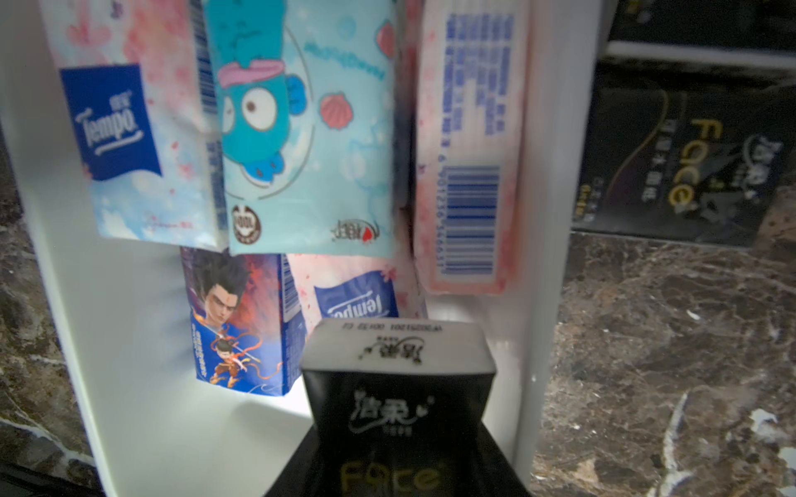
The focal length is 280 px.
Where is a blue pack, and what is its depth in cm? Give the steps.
Pixel: (302, 57)
Opposite edges: (221, 128), (392, 128)
Size in the image = 392 - 221 = 171 px
Real size ≈ 4.7 cm
Depth = focal length · real size / size in the image = 280 · 4.7 / 171 = 7.7 cm
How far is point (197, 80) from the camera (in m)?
0.08
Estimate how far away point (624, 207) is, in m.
0.10
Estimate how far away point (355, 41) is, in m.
0.07
